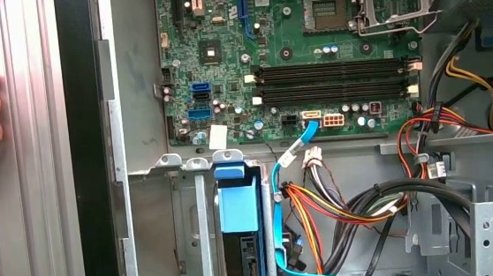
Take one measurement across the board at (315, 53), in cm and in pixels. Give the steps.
Real size ≈ 24.8 cm
Edge pixels: (161, 57), (418, 51)
Size in pixels = √((418 - 161)² + (57 - 51)²) = 257 px
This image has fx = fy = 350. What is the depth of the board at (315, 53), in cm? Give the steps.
Distance from the camera = focal length · real size / size in pixels = 350 · 24.8 / 257 = 33.8 cm
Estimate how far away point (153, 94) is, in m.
0.32
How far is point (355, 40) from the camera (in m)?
0.33
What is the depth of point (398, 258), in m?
0.36
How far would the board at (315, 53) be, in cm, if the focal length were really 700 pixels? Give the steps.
Distance from the camera = focal length · real size / size in pixels = 700 · 24.8 / 257 = 67.5 cm
